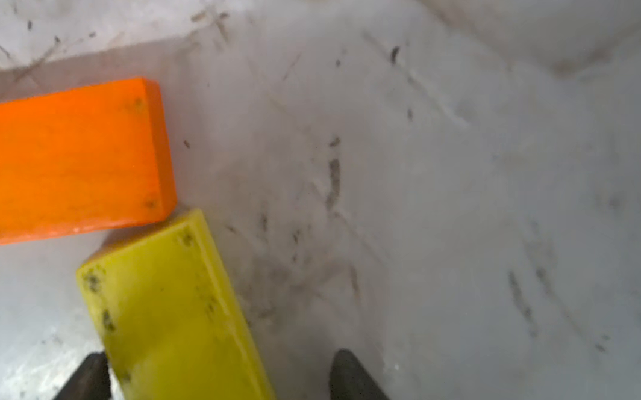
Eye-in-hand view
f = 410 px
Please report the distance between the lens and the slanted yellow block at (188, 350).
A: 0.086 meters B: 0.170 meters C: 0.043 meters D: 0.338 meters
Answer: A
Depth to the spot at (215, 244), please.
A: 0.202 meters B: 0.096 meters
Answer: B
From the camera's point of view, which is nearer: the spot at (339, 314) or the spot at (155, 209)?
A: the spot at (155, 209) B: the spot at (339, 314)
Answer: A
What's the range from the camera to the spot at (623, 89)?
A: 0.103 meters B: 0.073 meters C: 0.051 meters D: 0.036 meters
Answer: A
